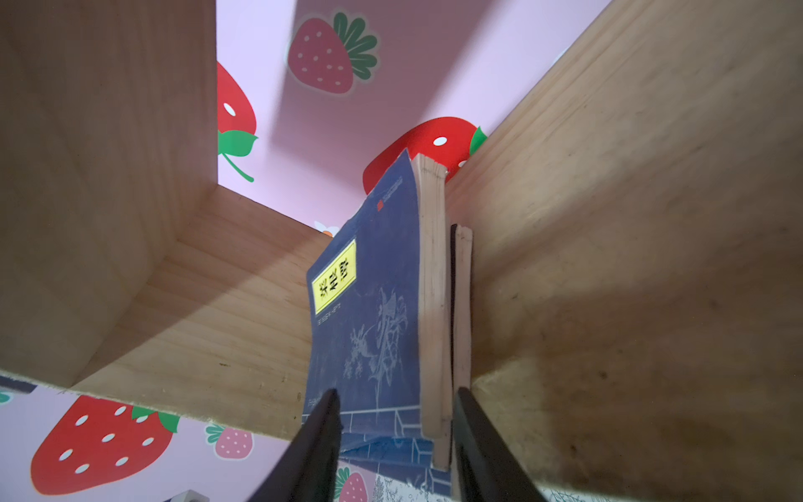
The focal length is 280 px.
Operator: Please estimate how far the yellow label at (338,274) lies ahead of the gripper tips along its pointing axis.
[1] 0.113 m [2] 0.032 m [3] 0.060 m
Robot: [1]
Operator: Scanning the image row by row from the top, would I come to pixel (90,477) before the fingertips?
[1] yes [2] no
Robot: [2]
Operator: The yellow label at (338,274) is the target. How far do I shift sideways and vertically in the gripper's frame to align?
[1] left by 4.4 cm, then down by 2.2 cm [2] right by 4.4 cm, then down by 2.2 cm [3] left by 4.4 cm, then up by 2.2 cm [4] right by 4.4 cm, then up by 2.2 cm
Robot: [1]
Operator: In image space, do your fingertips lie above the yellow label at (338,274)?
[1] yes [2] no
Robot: [2]
